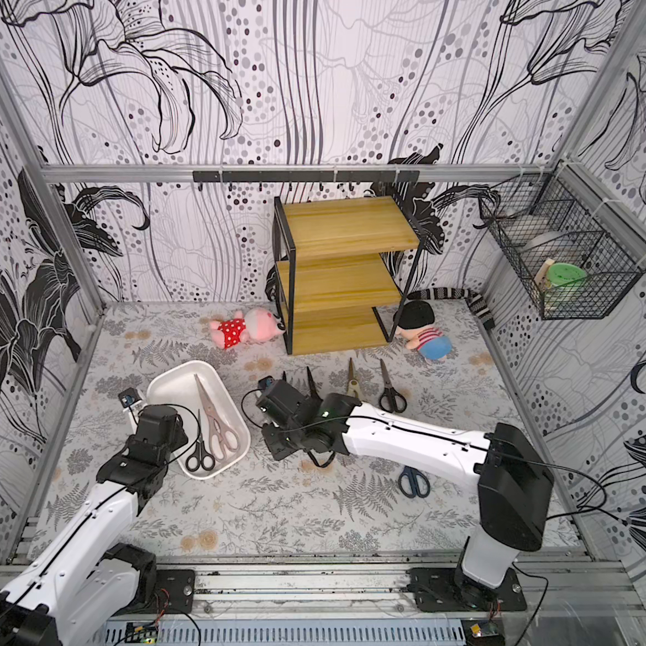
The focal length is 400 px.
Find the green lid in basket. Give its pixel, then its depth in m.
(558, 274), 0.812 m
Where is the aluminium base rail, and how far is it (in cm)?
(557, 589), 75.0 cm
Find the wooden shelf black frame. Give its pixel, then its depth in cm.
(344, 268), 109.3 cm
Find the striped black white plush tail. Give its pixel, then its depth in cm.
(479, 304), 122.8 cm
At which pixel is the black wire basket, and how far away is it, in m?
(579, 255), 0.901 m
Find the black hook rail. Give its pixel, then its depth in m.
(198, 177), 0.920 m
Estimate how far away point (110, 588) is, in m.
0.58
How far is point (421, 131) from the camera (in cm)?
89.2
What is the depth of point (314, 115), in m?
0.86
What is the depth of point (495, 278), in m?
1.18
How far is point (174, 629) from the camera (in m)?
0.72
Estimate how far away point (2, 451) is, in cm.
85.0
